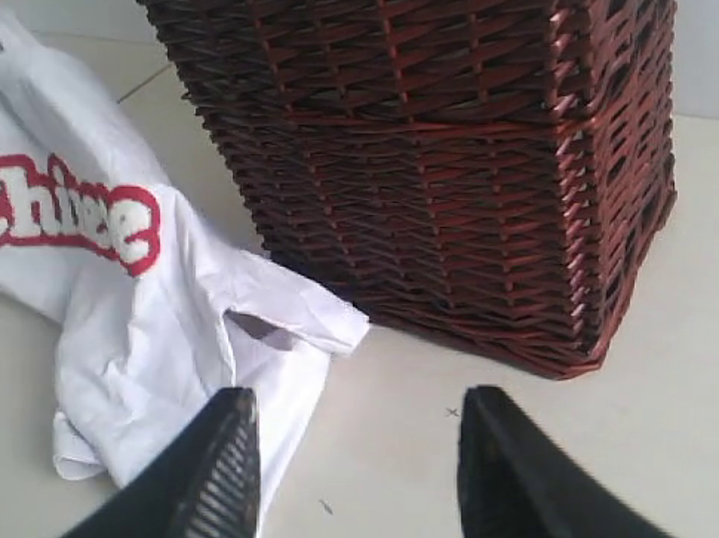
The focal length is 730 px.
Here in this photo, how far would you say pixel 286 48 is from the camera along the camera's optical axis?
1.359ft

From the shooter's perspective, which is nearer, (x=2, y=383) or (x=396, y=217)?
(x=396, y=217)

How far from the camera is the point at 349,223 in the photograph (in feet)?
1.66

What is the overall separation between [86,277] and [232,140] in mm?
204

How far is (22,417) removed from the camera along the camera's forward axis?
1.952ft

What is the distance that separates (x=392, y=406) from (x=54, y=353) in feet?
1.02

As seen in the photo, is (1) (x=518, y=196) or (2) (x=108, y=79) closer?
(1) (x=518, y=196)

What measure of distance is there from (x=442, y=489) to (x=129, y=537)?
1.367 ft

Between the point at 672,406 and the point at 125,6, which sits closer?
the point at 672,406

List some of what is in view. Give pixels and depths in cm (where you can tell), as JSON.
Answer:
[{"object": "cream table", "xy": [395, 534], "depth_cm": 45.7}, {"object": "white T-shirt", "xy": [137, 311]}]

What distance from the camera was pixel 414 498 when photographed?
0.47m

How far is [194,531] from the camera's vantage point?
0.08 m

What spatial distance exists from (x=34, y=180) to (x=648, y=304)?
48.8cm

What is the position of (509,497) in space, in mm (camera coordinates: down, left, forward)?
(28, -18, 91)

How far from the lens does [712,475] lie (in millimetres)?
433

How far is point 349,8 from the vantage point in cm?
37.1

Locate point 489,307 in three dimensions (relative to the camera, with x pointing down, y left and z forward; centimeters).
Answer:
(2.6, -8.8, 49.2)

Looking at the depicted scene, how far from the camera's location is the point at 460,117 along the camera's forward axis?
1.265 feet
